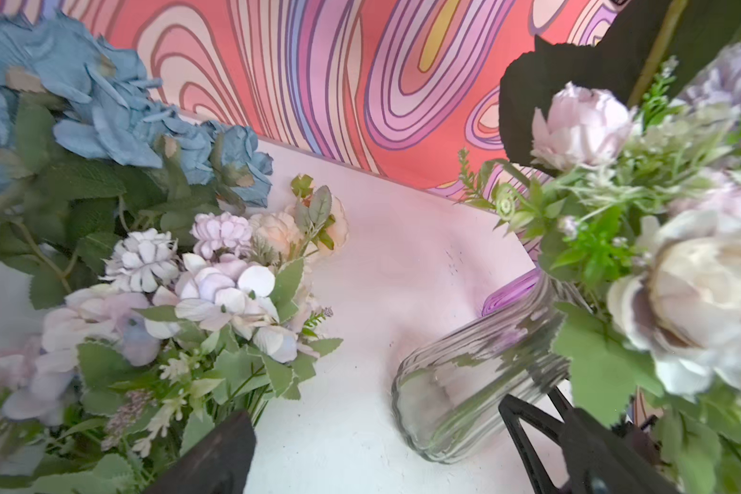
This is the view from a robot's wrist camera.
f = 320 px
Q: In a mirror-image copy of this picture, where would the stem at (640, 84) be relative to the vase at (495, 360): left or right?
A) right
B) left
A: B)
Q: If the vase at (495, 360) were moved halfway toward the stem at (640, 84), would it then be left of the stem at (640, 84) in the camera's view?
A) no
B) yes
A: B)
Q: If a flash went off at the camera, which object would its light reach first, the vase at (495, 360) or the stem at (640, 84)?
A) the vase
B) the stem
A: B)
